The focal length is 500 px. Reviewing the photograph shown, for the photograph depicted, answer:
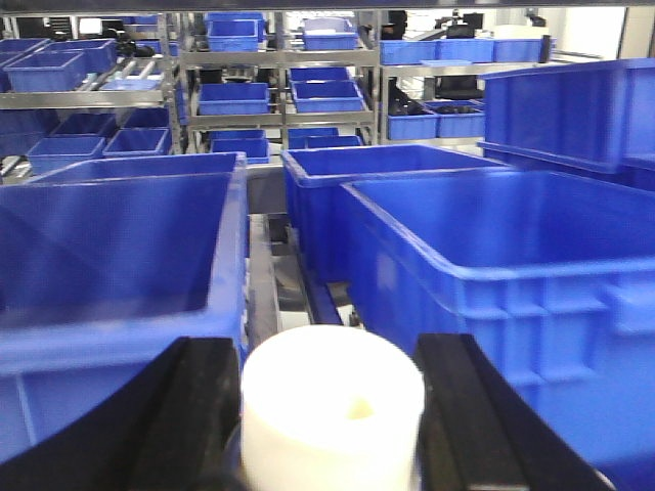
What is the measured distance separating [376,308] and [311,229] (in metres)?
0.21

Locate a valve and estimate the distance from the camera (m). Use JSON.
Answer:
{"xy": [330, 425], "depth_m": 0.088}

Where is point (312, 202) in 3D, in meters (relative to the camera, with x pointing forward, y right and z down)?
(0.734, -0.004, -0.031)

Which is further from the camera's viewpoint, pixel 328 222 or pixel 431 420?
pixel 328 222

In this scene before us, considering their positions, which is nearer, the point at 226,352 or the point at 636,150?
the point at 226,352

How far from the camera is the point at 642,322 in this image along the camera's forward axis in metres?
0.33

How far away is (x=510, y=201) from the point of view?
755 mm

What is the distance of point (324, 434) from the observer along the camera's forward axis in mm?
86

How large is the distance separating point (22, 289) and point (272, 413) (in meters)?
0.70

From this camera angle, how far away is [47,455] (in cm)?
7.4

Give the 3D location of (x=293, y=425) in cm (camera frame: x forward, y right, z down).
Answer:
(8.8, -0.4, 3.5)

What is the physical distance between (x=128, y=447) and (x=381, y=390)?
0.148 feet

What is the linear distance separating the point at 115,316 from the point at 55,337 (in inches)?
17.62

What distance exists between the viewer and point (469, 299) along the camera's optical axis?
32.5cm

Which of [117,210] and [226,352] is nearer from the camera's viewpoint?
[226,352]

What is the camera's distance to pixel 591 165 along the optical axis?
849 mm

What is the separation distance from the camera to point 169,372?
10.1 centimetres

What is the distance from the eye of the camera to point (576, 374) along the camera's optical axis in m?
0.35
